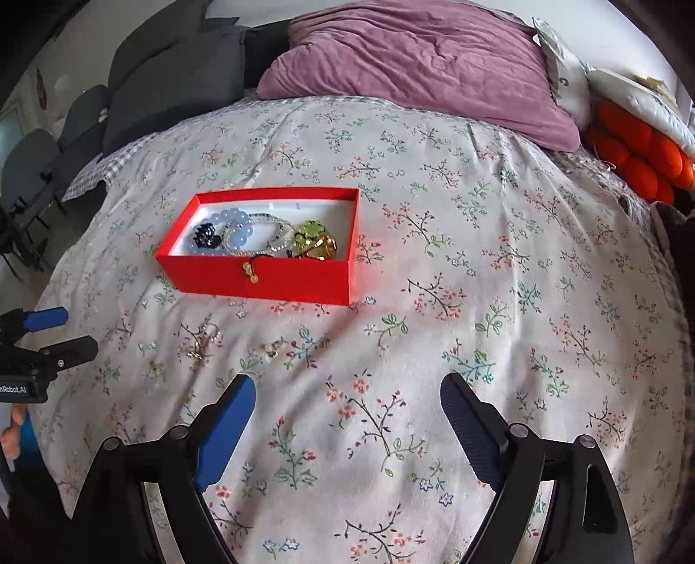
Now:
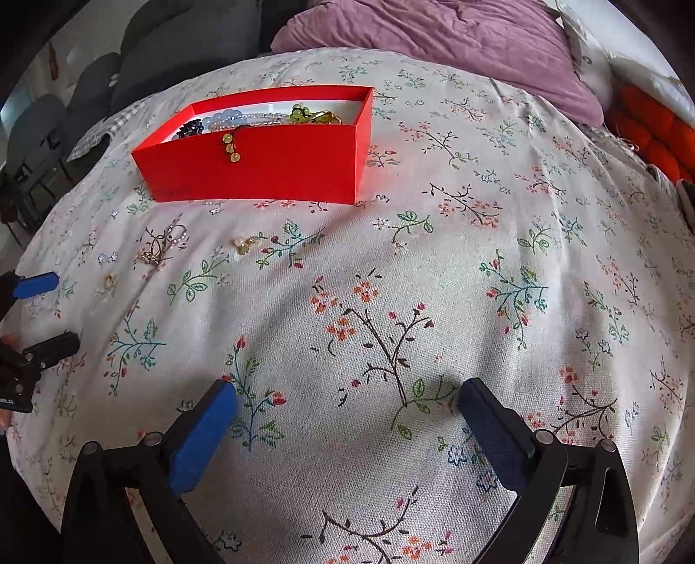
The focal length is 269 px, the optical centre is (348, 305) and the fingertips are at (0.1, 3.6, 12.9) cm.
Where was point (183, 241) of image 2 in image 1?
[218, 339]
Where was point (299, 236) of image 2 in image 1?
[311, 340]
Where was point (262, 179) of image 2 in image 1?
[276, 289]
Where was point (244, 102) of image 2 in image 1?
[246, 197]
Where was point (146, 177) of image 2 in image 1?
[170, 273]
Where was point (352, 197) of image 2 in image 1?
[347, 300]
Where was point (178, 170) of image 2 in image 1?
[202, 276]
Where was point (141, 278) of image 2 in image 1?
[189, 370]
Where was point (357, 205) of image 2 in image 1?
[351, 308]
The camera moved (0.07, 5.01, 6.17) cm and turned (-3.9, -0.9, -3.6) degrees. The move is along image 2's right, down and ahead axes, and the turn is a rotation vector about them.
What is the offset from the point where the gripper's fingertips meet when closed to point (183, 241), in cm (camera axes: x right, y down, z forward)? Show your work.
Match in image 1: (218, 339)
Lens distortion: too large to triangulate
Estimated depth: about 14.7 cm
Right of the camera: about -10.8 cm
Down from the camera: about -4.2 cm
From the fingertips = (right, down, depth) - fingertips = (-10.8, -4.2, 14.7) - (0.1, 3.6, 12.9) = (-10.9, -7.8, 1.8) cm
Between the fingers? no
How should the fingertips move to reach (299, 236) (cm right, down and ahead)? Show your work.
Match in image 1: (311, 340)
Lens distortion: small
Without the rotation = (311, 340) rotated by (3.9, 0.9, 3.6) degrees = (314, 319)
Disparity in y = 319 - 236 = 83 px
Pixels from centre = 319 - 305 = 14 px
Depth = (focal length * move down - pixels from centre * move ahead) / disparity = (269 * 5.01 - 14 * 6.17) / 83 = (1347.69 - 86.38) / 83 = 1261.31 / 83 = 15.2 cm
Right of the camera: about -2.9 cm
Down from the camera: about -4.1 cm
From the fingertips = (right, down, depth) - fingertips = (-2.9, -4.1, 15.2) - (0.1, 3.6, 12.9) = (-3.0, -7.7, 2.3) cm
Between the fingers? no
